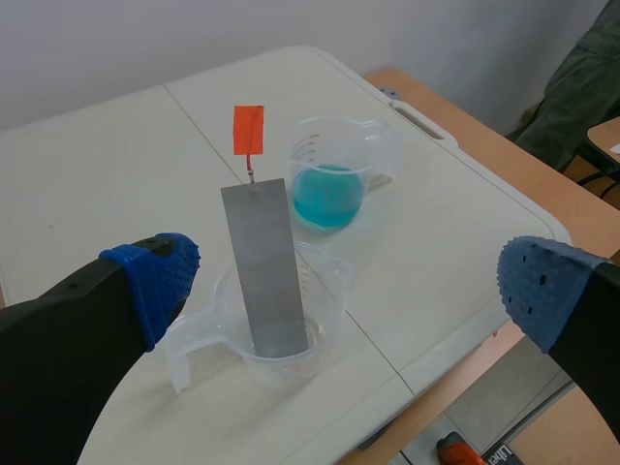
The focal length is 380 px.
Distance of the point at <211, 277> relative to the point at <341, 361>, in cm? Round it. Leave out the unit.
15
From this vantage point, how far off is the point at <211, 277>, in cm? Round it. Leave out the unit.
37
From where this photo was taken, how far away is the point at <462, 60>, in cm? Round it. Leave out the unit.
121
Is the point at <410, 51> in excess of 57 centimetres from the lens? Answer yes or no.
Yes.
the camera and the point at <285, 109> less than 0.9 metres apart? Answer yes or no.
Yes.
